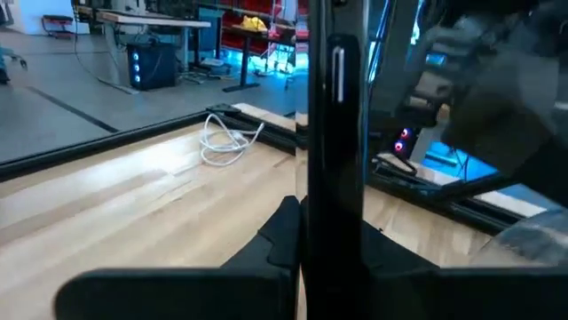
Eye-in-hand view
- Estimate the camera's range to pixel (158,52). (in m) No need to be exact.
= 3.7
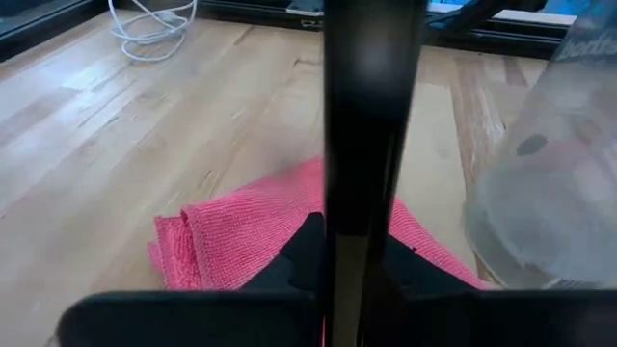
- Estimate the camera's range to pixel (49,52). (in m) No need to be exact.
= 0.4
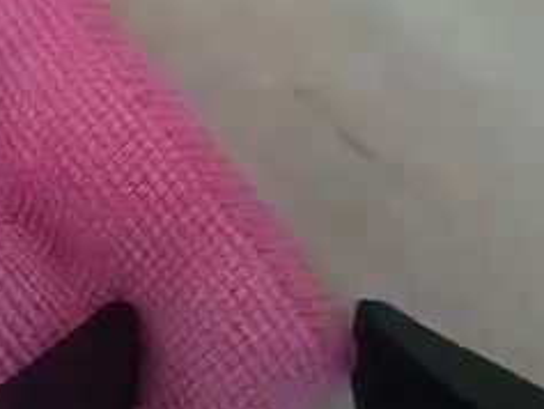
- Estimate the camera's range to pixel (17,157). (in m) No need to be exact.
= 0.1
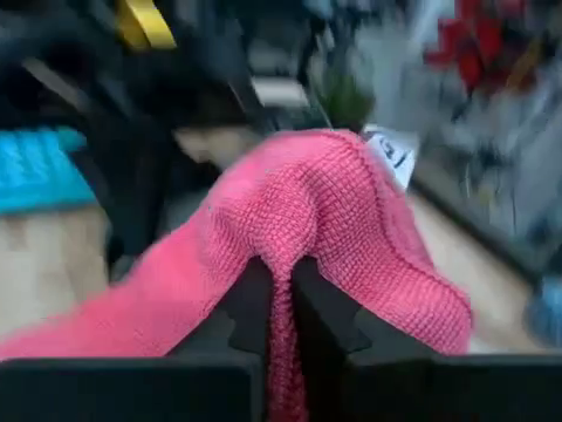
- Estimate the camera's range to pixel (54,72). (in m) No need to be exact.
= 0.2
